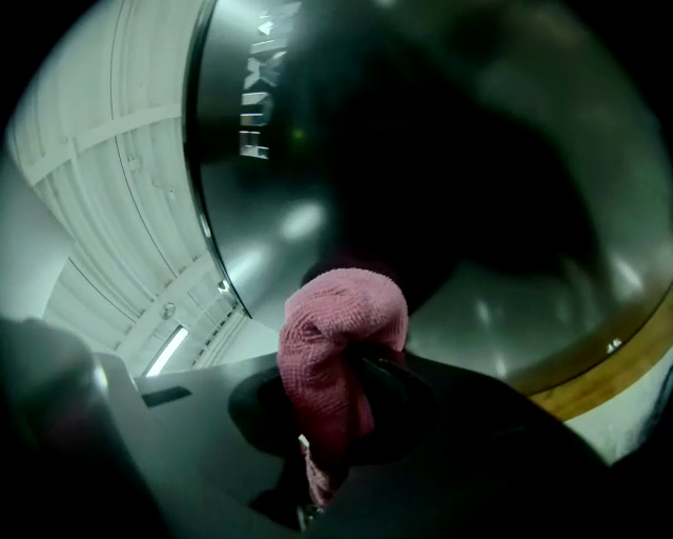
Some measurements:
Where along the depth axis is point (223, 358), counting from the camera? Roughly 236.0cm from the viewpoint.
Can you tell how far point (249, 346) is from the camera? Its depth is about 265.8cm.
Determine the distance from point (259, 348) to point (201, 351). It comes to 111.6cm.
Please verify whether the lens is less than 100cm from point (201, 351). no
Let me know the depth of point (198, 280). It's about 163.8cm away.
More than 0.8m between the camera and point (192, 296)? yes
